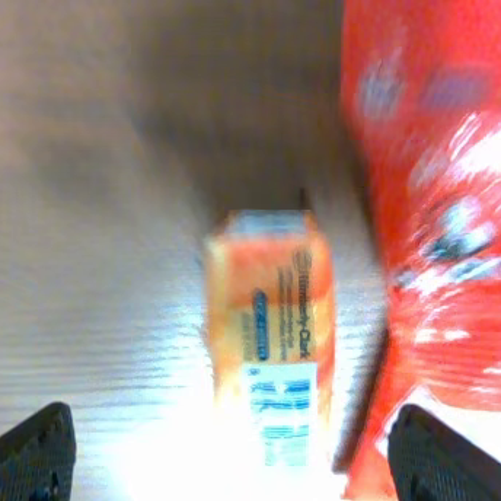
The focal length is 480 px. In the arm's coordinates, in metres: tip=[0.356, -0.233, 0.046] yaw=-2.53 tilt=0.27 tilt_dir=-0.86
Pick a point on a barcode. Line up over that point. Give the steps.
Barcode: at (280, 385)
Spot straight below the gripper: (223, 422)
Offset right in the image ≈ 0.011 m
Offset up in the image ≈ 0.009 m
Image right, in the arm's axes = (cos(yaw), sin(yaw)) = (cos(-2.53), sin(-2.53)) = (-0.819, -0.574)
Image up, in the arm's axes = (-sin(yaw), cos(yaw)) = (0.574, -0.819)
Move = offset right × image right + offset up × image up = 0.011 × (-0.819, -0.574) + 0.009 × (0.574, -0.819) = (-0.004, -0.014) m
Goal = tip + move = (0.356, -0.233) + (-0.004, -0.014) = (0.352, -0.247) m
Distance to move = √((-0.004)² + (-0.014)²) = 0.015 m
Lined up before moving (within 0.02 m)? 0.015 < 0.02, so yes
